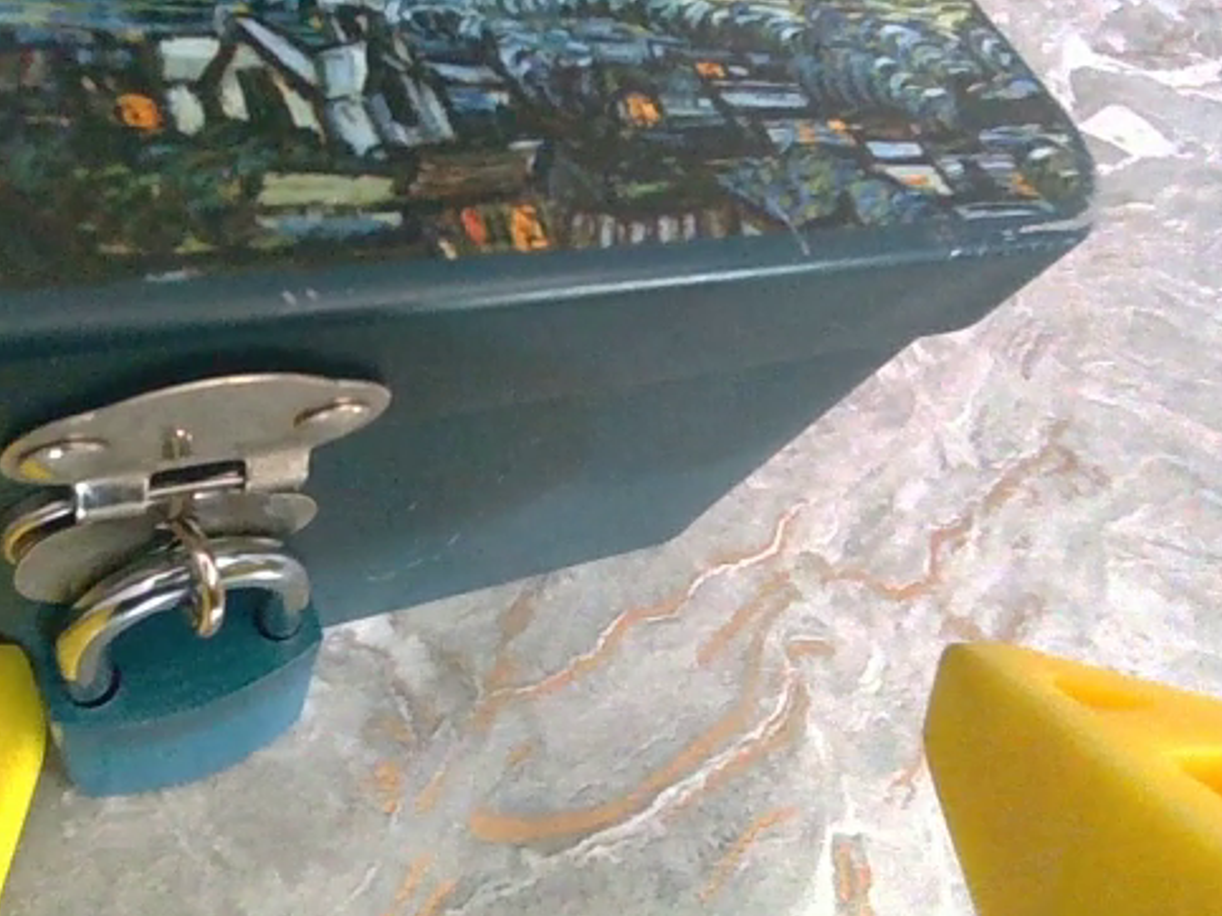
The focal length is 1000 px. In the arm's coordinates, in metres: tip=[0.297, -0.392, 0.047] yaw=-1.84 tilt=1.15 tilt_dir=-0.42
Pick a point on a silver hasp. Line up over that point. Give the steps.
Silver hasp: at (188, 436)
Where the gripper would land: (402, 776)
Error right in the picture: about -0.031 m
Error up in the picture: about 0.004 m
Picture right, in the arm's axes = (cos(yaw), sin(yaw)) = (cos(-1.84), sin(-1.84)) = (-0.266, -0.964)
Picture up, in the arm's axes = (-sin(yaw), cos(yaw)) = (0.964, -0.266)
Move = error right * picture right + error up * picture up = -0.031 * (-0.266, -0.964) + 0.004 * (0.964, -0.266) = (0.012, 0.029) m
New position = tip + move = (0.297, -0.392) + (0.012, 0.029) = (0.309, -0.363) m
Length of the move = sqrt(0.012^2 + 0.029^2) = 0.031 m
Lined up already (within 0.02 m)? 0.031 >= 0.02, so no
